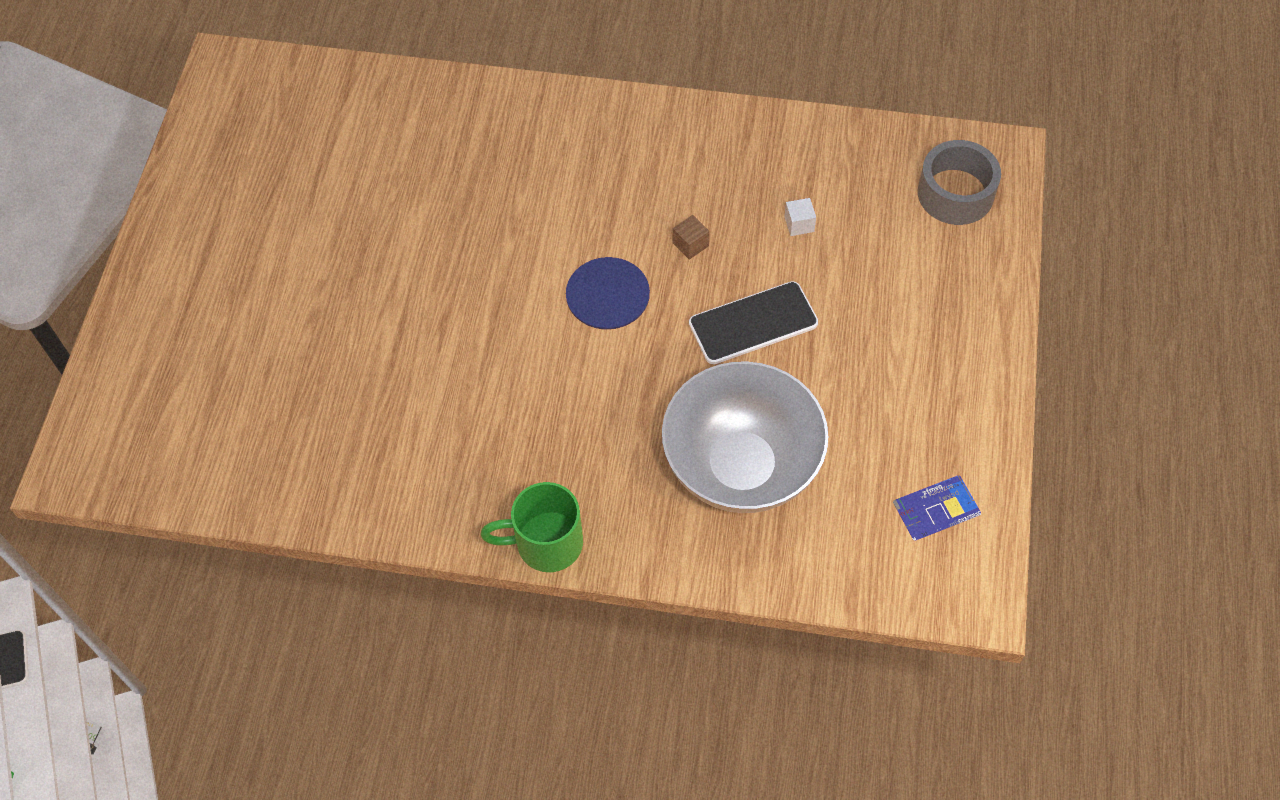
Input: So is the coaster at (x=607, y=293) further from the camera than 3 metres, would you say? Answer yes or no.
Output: no
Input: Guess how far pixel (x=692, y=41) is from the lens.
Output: 3.11 metres
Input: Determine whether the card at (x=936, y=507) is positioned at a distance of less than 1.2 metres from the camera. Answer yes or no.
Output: no
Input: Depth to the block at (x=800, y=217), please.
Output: 1.88 metres
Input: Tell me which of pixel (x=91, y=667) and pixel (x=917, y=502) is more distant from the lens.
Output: pixel (x=91, y=667)
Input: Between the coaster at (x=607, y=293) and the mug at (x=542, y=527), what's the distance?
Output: 0.32 metres
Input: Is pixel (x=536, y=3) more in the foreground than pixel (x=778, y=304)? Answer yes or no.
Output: no
